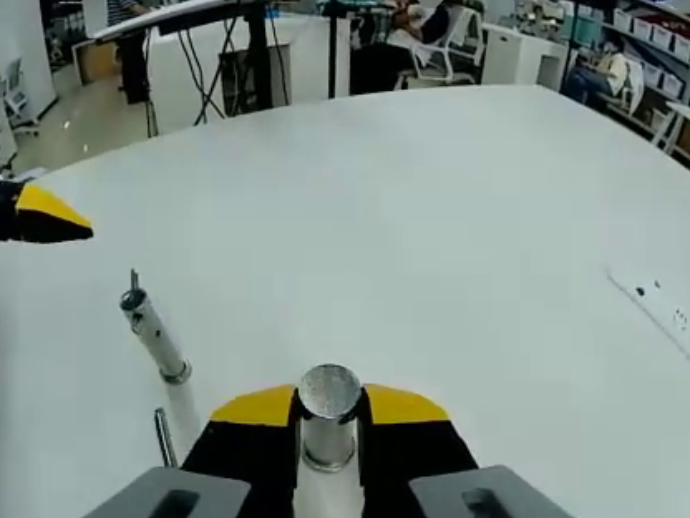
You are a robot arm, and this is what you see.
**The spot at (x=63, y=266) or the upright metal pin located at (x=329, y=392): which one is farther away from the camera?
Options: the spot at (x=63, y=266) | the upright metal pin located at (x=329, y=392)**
the spot at (x=63, y=266)

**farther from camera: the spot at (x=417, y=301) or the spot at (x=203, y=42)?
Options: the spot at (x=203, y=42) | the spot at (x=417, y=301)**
the spot at (x=203, y=42)

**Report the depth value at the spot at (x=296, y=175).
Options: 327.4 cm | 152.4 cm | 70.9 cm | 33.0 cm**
33.0 cm

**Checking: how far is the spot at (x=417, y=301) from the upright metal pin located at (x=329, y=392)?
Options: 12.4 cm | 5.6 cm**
12.4 cm

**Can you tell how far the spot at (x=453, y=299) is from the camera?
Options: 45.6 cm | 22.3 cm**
22.3 cm

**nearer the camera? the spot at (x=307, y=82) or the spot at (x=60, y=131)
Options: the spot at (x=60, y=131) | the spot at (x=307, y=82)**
the spot at (x=307, y=82)

